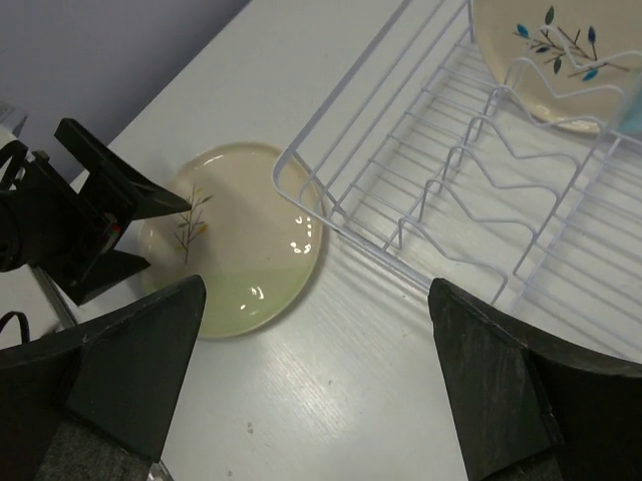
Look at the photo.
Query: Check whether the spot at pixel (333, 71) lies at a greater depth than the spot at pixel (430, 402).
Result: Yes
Query: Check whether the spot at pixel (233, 380) lies at a greater depth than the spot at pixel (98, 176).
Result: Yes
Query: Check whether the spot at pixel (410, 274) lies at a greater depth than the spot at pixel (399, 127).
Result: No
Query: how far away is the spot at pixel (273, 386) from the camera in this shot
(Unit: centimetres)
Result: 35.5 cm
